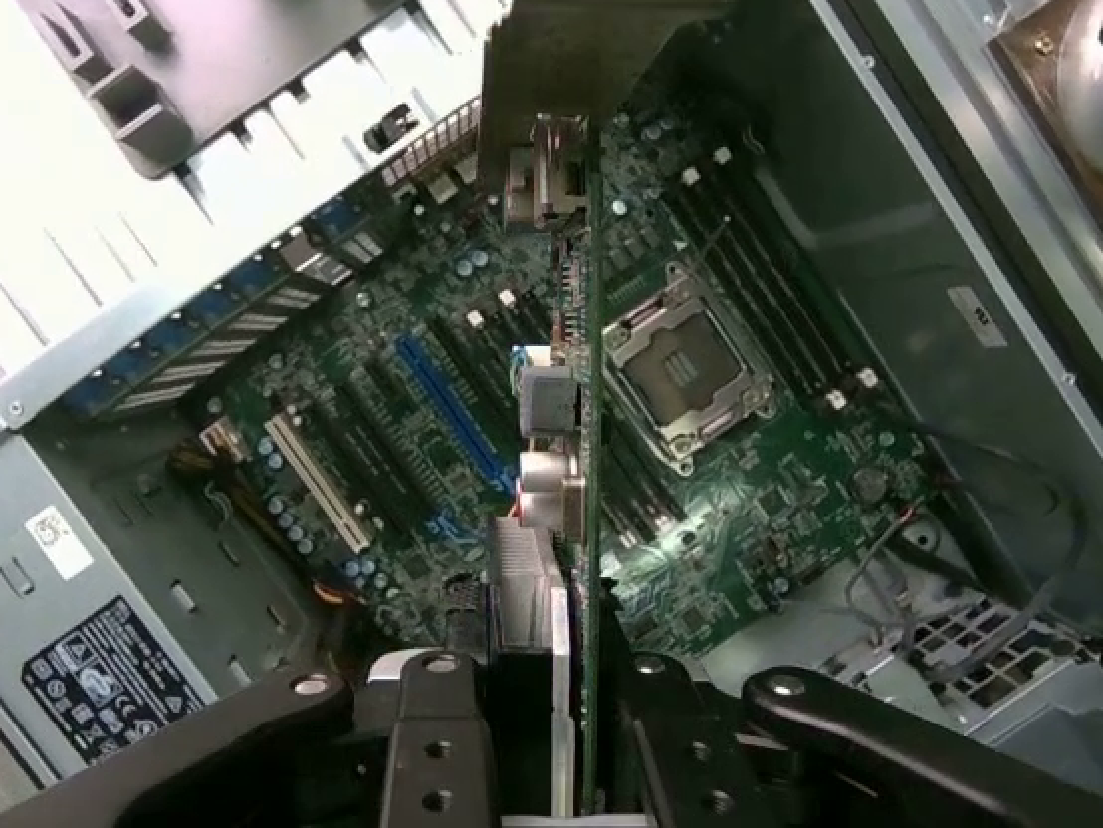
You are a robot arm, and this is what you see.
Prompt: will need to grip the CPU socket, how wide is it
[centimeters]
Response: About 7.6 cm.

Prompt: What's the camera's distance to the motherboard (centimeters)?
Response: About 43.6 cm.

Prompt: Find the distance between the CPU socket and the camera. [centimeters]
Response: About 43.0 cm.

